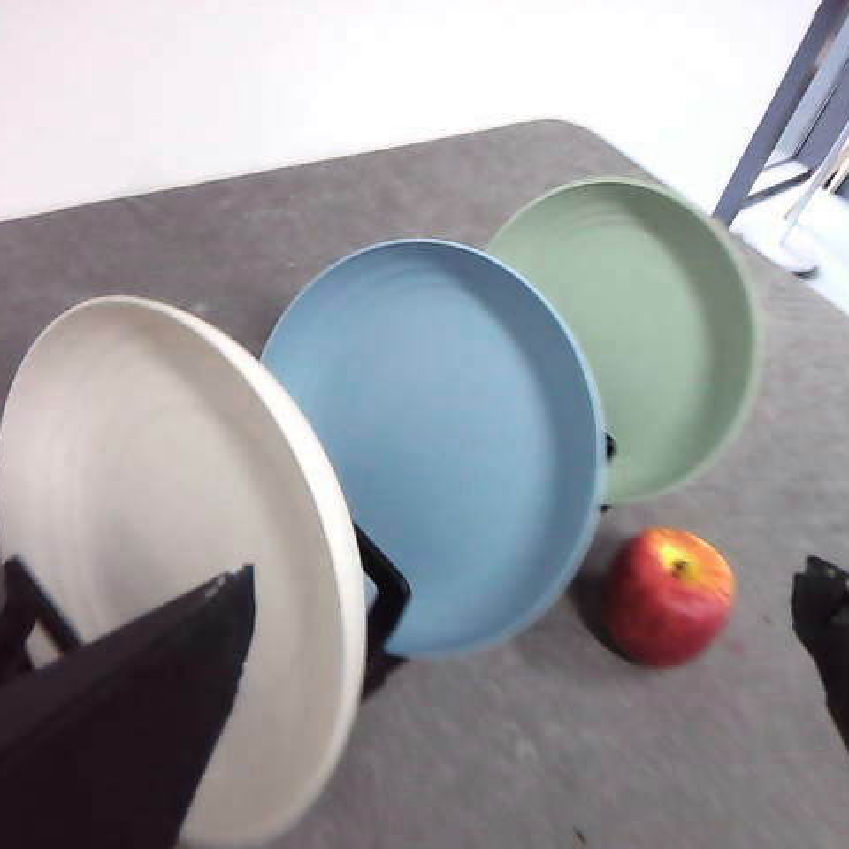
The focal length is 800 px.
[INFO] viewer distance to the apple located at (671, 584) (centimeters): 43.6
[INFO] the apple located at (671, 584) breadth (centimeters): 6.8
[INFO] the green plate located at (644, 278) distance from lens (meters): 0.495
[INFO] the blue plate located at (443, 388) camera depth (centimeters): 40.5
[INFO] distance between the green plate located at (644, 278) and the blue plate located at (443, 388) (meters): 0.163
